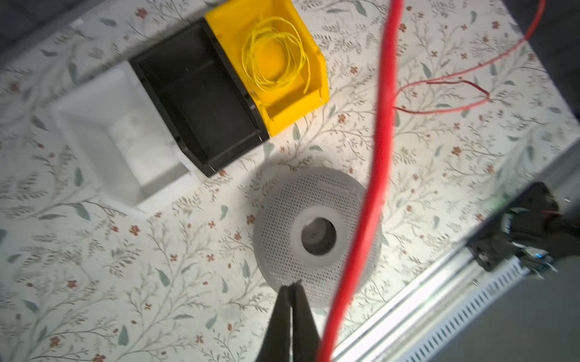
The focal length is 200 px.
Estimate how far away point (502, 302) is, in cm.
40.2
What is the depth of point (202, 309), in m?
0.357
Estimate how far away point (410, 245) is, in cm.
38.9
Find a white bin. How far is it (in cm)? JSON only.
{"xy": [140, 171], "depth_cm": 35.1}
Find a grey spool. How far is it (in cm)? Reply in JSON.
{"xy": [313, 202], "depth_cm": 31.0}
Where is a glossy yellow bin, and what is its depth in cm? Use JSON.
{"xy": [236, 15], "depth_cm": 30.7}
